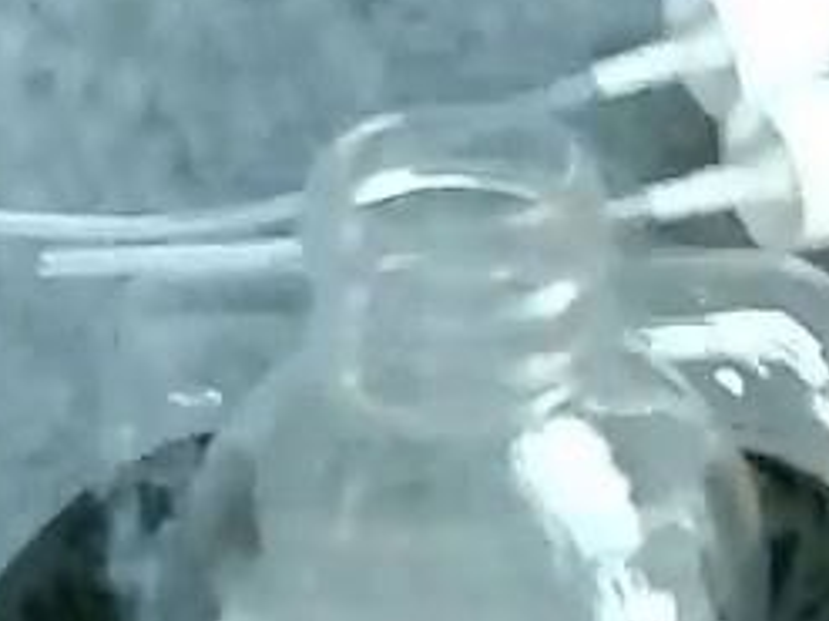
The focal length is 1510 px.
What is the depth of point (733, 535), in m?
0.114
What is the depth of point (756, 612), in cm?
11.2
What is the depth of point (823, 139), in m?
0.203
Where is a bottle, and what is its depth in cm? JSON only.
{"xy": [471, 528], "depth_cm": 11.3}
